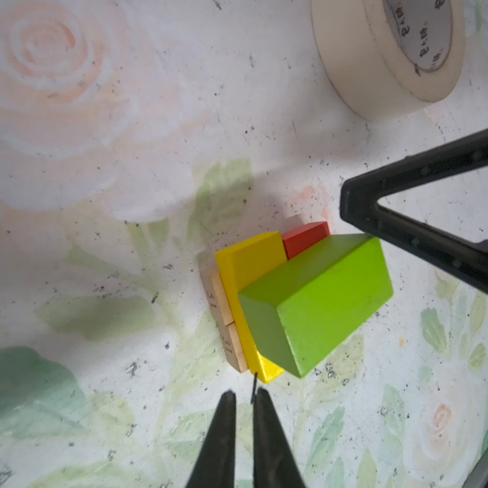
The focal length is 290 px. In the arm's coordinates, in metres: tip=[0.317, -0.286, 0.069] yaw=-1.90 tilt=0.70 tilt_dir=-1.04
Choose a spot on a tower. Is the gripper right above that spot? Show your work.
Tower: pixel (316, 300)
Going straight down, the gripper lands at: (188, 359)
Error right in the image ≈ 0.029 m
Error up in the image ≈ 0.032 m
Image right, in the arm's axes = (cos(yaw), sin(yaw)) = (cos(-1.90), sin(-1.90)) = (-0.323, -0.946)
Image up, in the arm's axes = (-sin(yaw), cos(yaw)) = (0.946, -0.323)
Move = error right × image right + error up × image up = 0.029 × (-0.323, -0.946) + 0.032 × (0.946, -0.323) = (0.021, -0.038) m
Goal = tip + move = (0.317, -0.286) + (0.021, -0.038) = (0.338, -0.324) m
Distance to move = √(0.021² + (-0.038)²) = 0.043 m
Lined up (within 0.02 m)? 0.043 ≥ 0.02, so no
